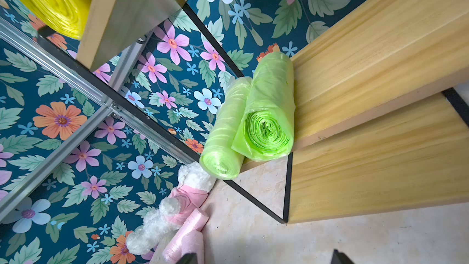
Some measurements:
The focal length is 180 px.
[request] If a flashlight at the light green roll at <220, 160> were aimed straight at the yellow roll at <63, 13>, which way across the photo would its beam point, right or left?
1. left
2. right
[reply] 1.
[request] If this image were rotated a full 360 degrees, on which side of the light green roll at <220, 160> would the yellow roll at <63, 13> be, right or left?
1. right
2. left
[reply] 2.
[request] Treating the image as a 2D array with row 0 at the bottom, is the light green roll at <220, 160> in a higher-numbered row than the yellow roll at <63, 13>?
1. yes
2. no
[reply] 2.
